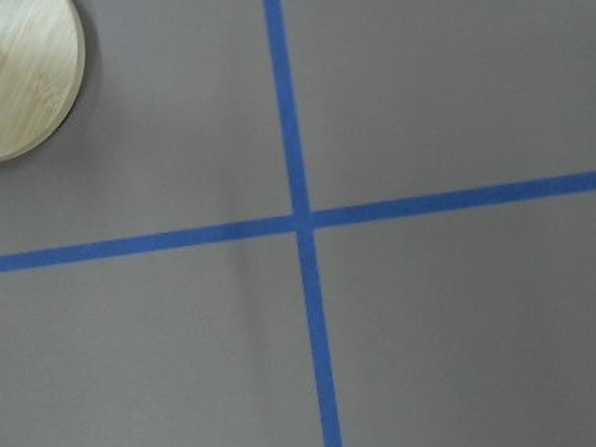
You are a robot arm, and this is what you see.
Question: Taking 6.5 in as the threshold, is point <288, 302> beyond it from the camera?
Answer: yep

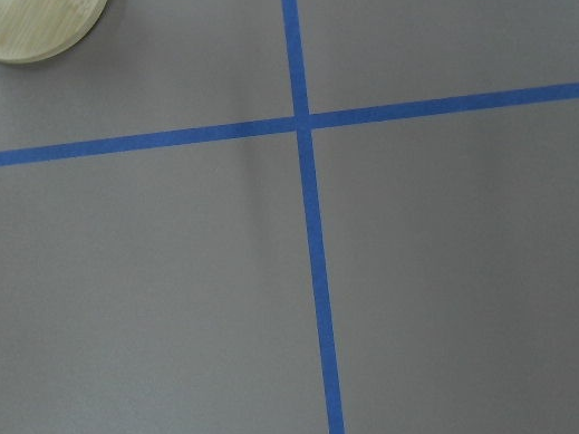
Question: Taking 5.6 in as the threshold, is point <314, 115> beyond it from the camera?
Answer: yep

